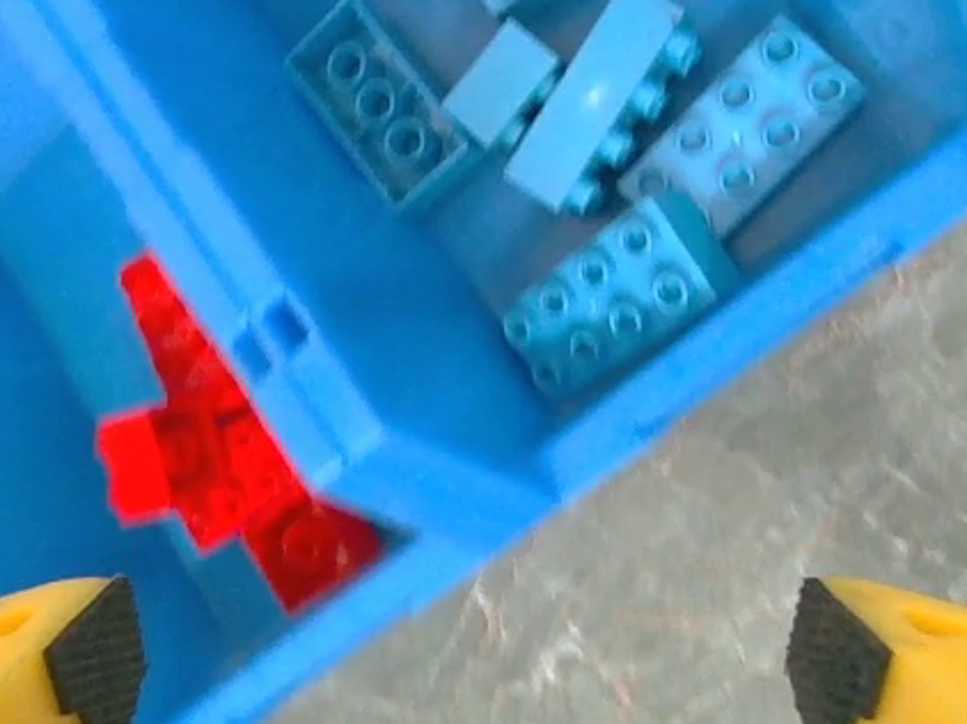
**Question:** my fingertips and the light blue brick located at column 784, row 95: how far apart (centimeters)?
**Answer:** 19.0 centimeters

